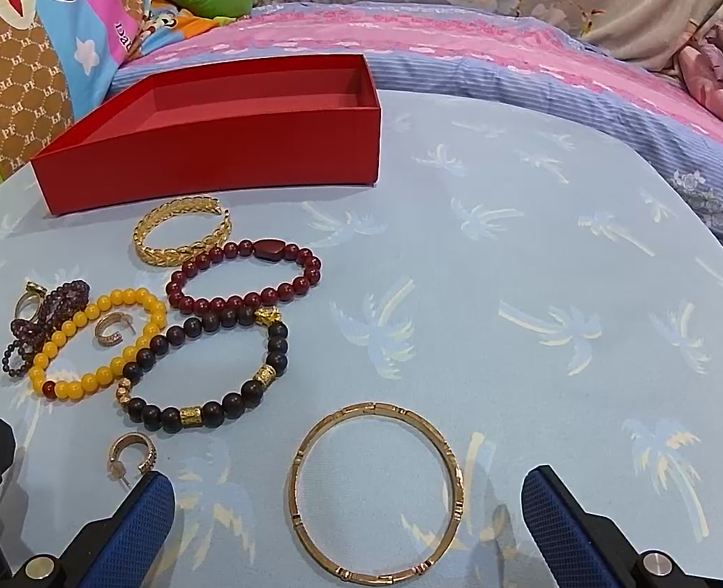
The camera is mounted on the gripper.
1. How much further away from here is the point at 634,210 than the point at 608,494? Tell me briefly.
The point at 634,210 is 16 cm farther back.
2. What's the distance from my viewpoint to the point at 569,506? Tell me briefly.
It's roughly 8 cm from the lens.
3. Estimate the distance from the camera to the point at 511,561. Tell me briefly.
Maybe 11 cm.
